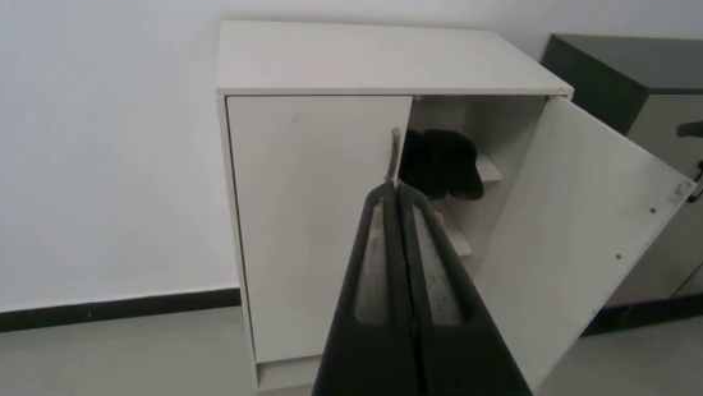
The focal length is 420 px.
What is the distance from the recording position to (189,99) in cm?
79.1

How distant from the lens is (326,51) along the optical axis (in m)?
0.631

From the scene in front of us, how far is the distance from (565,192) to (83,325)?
1147mm

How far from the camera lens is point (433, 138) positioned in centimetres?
83.0

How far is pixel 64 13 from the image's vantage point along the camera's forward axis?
67.4 cm

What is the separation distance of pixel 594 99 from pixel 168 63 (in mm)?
773

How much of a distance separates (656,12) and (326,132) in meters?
0.815

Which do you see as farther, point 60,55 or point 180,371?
point 180,371

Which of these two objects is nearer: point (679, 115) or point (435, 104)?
point (679, 115)

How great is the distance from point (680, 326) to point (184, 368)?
1474 mm

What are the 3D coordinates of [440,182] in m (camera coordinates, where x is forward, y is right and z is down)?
(0.744, 0.157, -0.028)

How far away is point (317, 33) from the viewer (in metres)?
0.695

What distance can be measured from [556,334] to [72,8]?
963 mm

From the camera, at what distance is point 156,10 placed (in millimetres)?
697

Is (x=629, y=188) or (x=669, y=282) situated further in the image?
(x=669, y=282)

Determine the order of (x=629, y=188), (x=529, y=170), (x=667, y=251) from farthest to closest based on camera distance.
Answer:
(x=667, y=251) > (x=529, y=170) > (x=629, y=188)

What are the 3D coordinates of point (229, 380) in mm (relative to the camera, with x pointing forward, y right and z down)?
(1000, -297, 442)

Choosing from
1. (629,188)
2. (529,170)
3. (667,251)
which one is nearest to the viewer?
(629,188)

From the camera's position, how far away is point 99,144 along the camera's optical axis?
0.810m

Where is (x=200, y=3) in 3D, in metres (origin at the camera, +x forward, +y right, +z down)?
(0.704, -0.250, -0.321)

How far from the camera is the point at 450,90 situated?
0.578m

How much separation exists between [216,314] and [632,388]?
116.1 cm

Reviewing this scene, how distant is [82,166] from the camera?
0.828m
